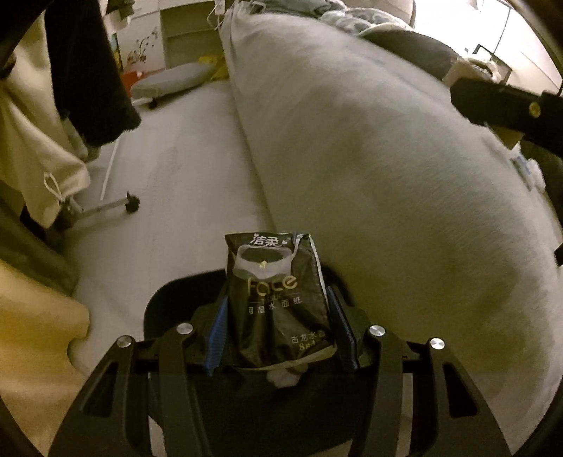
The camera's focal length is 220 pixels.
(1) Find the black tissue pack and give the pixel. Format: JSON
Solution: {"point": [278, 281]}
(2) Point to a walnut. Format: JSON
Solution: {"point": null}
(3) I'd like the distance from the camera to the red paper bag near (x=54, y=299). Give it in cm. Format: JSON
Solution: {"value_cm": null}
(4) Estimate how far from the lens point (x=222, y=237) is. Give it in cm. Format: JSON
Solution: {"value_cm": 52.8}
